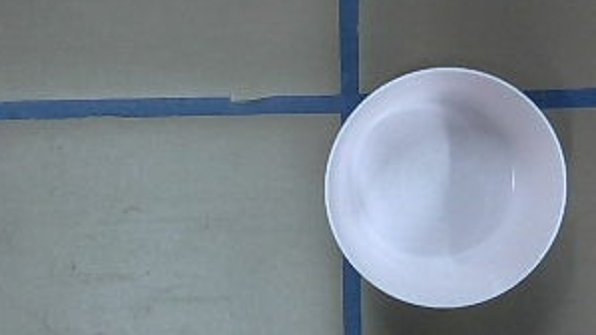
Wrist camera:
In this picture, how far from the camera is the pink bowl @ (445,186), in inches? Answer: Approx. 19in
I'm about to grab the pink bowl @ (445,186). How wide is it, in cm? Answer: Approx. 12cm
